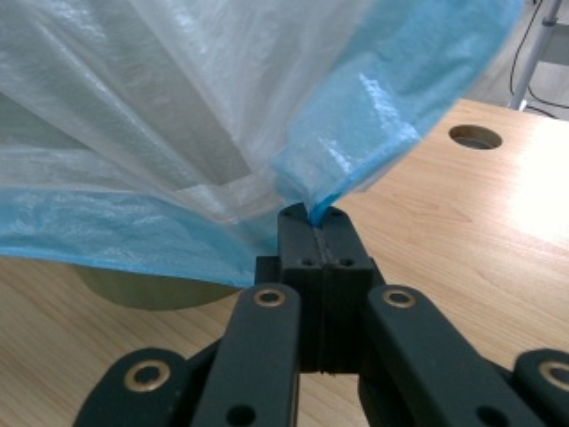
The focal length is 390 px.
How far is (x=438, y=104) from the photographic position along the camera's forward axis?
0.101 metres

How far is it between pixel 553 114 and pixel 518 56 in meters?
0.699

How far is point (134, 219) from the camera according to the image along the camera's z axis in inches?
5.24

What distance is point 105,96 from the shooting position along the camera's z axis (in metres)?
0.114

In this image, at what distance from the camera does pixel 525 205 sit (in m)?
0.304

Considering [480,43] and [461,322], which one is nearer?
[480,43]

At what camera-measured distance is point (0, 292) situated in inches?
9.55

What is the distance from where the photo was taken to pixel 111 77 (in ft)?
0.375

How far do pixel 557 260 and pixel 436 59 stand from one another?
0.229 metres

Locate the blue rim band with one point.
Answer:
(319,189)

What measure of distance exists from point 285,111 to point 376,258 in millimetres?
168

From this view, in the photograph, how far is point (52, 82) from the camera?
11.0 cm

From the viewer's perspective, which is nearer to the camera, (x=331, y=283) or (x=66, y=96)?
(x=331, y=283)

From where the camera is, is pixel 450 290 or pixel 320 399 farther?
pixel 450 290

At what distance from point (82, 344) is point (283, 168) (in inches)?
6.85

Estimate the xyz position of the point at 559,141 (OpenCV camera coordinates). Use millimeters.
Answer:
(267, -70, 379)

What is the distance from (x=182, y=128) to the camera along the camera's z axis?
0.126 meters

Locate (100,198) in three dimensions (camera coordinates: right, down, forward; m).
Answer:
(-0.063, -0.005, 0.131)
